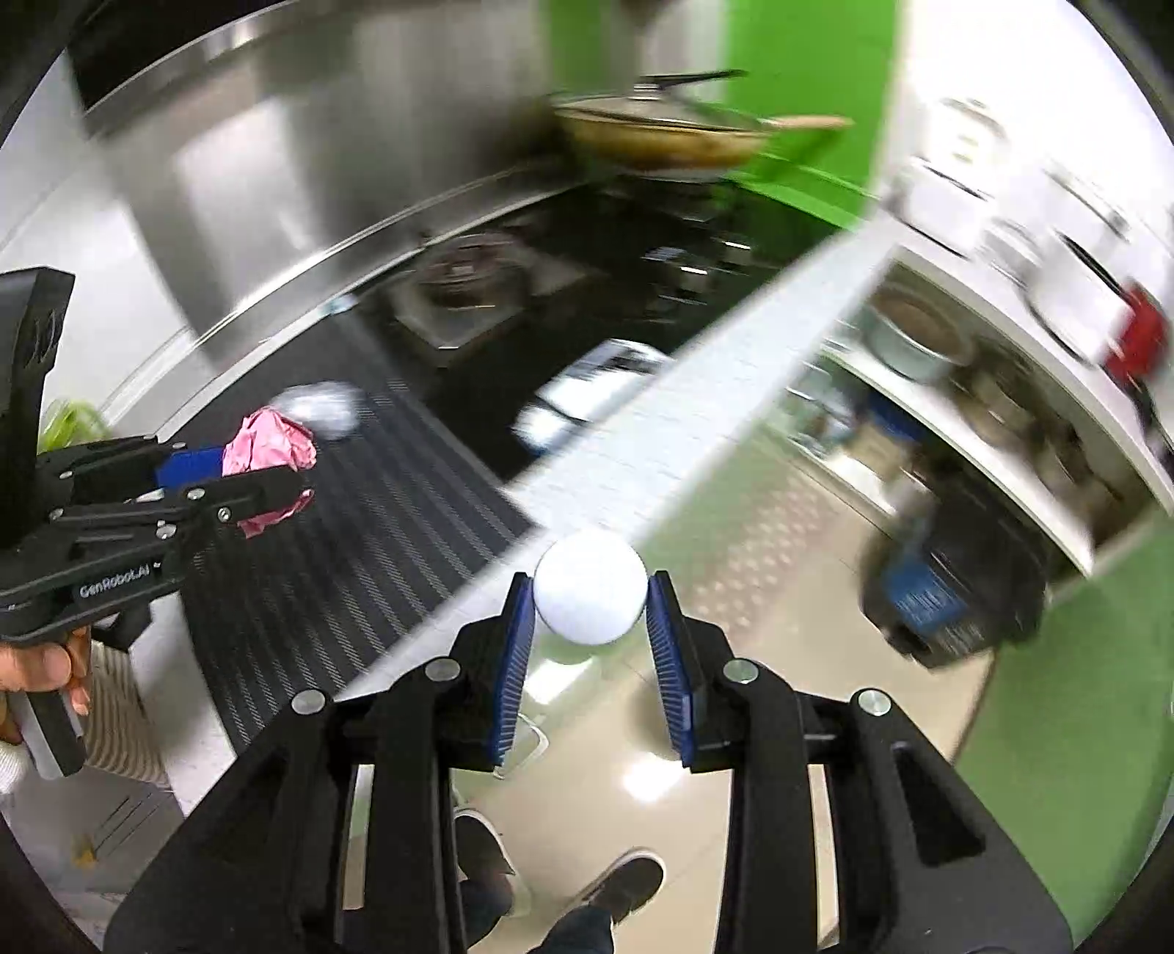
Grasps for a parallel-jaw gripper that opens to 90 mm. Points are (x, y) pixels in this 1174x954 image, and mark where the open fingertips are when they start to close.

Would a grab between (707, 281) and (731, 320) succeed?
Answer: No

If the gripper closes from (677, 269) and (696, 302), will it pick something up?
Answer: Yes

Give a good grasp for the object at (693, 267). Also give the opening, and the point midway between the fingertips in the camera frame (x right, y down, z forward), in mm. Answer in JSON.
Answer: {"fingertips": [[660, 288], [723, 285]], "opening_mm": 76, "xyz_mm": [117, -210, 461]}

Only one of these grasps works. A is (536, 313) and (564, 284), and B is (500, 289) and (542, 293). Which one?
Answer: B

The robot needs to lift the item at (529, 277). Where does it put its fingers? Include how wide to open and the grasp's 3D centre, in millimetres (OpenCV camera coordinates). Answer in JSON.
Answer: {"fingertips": [[502, 292], [542, 293]], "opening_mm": 42, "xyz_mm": [-66, -186, 429]}

